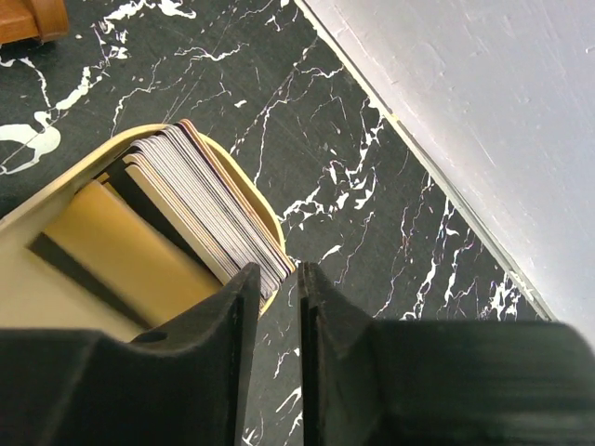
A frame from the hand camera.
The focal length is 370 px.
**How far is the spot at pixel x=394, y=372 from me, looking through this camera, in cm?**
3.4

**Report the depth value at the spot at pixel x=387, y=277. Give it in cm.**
29.7

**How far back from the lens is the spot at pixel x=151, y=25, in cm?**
19.3

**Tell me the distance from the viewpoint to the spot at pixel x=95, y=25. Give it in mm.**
178

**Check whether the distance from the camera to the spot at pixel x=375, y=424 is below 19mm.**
nope

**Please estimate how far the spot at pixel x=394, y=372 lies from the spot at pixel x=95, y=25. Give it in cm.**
21.3

